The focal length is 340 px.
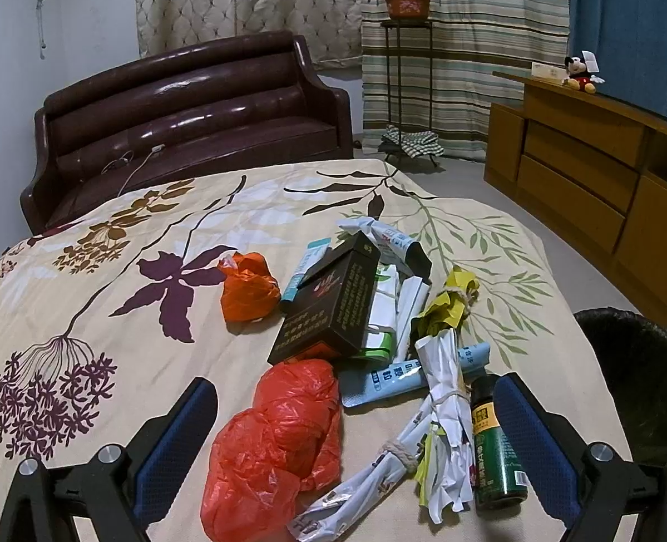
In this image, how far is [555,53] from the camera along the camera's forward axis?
1428 millimetres

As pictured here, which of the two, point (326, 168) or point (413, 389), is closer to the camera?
point (413, 389)

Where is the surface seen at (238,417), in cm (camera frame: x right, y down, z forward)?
(-4.1, 6.2, 13.3)

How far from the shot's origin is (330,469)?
0.14m

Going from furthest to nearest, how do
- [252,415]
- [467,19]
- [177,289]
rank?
1. [467,19]
2. [177,289]
3. [252,415]

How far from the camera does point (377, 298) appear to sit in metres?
0.21

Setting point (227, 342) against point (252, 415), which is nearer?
point (252, 415)

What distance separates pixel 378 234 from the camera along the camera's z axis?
10.80 inches

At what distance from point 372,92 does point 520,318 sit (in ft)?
7.64

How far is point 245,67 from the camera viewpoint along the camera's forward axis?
6.231 feet

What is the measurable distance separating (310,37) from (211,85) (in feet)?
2.54

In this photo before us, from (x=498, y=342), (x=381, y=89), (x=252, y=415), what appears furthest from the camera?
(x=381, y=89)

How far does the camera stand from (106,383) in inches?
7.58

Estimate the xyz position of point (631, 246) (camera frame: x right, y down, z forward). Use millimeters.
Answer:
(1099, -109, 904)

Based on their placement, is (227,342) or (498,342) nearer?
(498,342)

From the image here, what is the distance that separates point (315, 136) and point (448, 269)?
1673 mm

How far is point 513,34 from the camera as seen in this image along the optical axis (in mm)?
1491

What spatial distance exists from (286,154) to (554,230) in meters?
1.40

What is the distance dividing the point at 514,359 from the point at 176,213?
0.40 m

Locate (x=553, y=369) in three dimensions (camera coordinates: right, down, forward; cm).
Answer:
(13.5, 6.0, 17.2)

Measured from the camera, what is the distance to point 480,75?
5.773 ft

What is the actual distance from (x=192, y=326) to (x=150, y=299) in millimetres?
63

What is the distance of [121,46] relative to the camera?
171.8 cm
